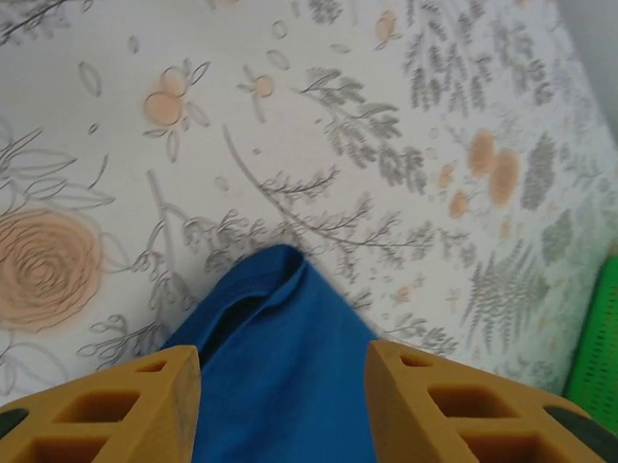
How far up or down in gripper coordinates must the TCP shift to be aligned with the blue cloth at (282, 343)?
down: 2.3 inches
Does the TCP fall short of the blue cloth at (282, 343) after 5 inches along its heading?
no
